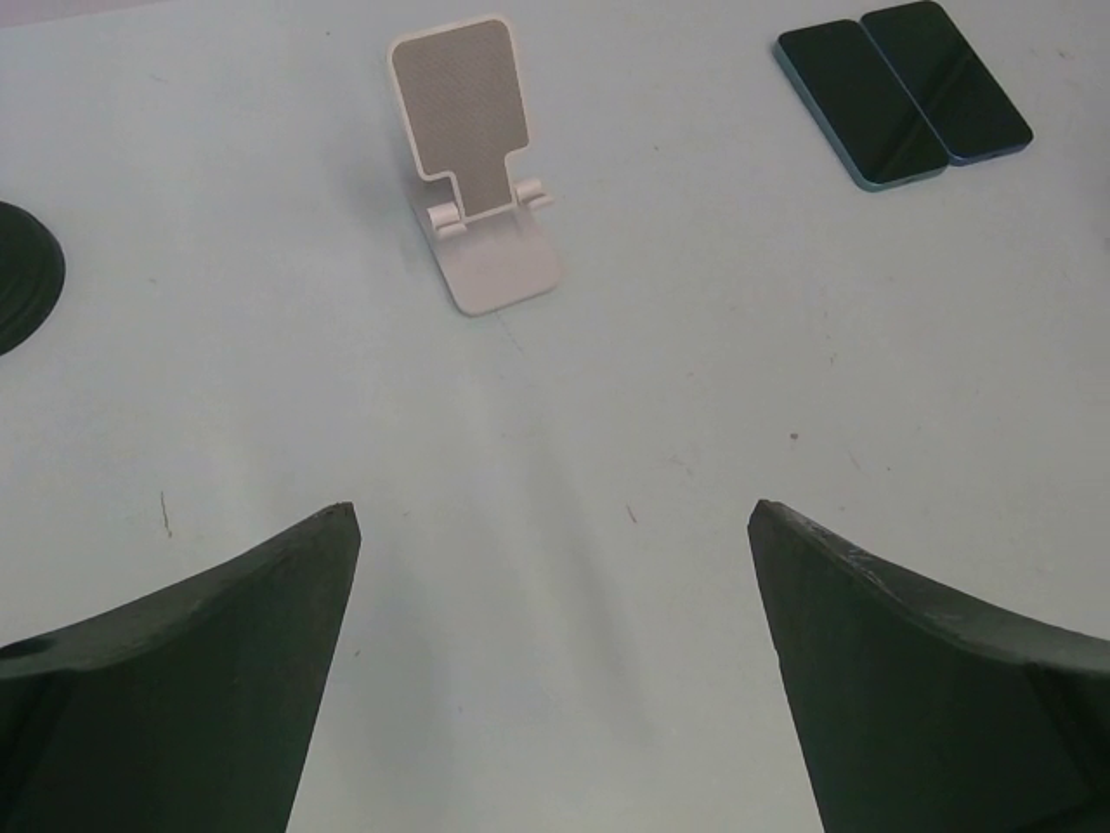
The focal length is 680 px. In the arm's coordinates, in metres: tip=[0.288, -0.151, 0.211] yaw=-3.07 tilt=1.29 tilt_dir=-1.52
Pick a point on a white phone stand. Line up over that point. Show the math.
White phone stand: at (457, 78)
Going straight down, the gripper lands at: (535, 621)
Error right in the picture ≈ -0.043 m
Error up in the picture ≈ 0.246 m
Picture right, in the arm's axes = (cos(yaw), sin(yaw)) = (cos(-3.07), sin(-3.07)) = (-0.997, -0.072)
Picture up, in the arm's axes = (-sin(yaw), cos(yaw)) = (0.072, -0.997)
Move = error right × picture right + error up × picture up = -0.043 × (-0.997, -0.072) + 0.246 × (0.072, -0.997) = (0.061, -0.242) m
Target = tip + move = (0.288, -0.151) + (0.061, -0.242) = (0.349, -0.393) m
Length of the move = √(0.061² + (-0.242)²) = 0.250 m
Already lined up (within 0.02 m)? 0.250 ≥ 0.02, so no
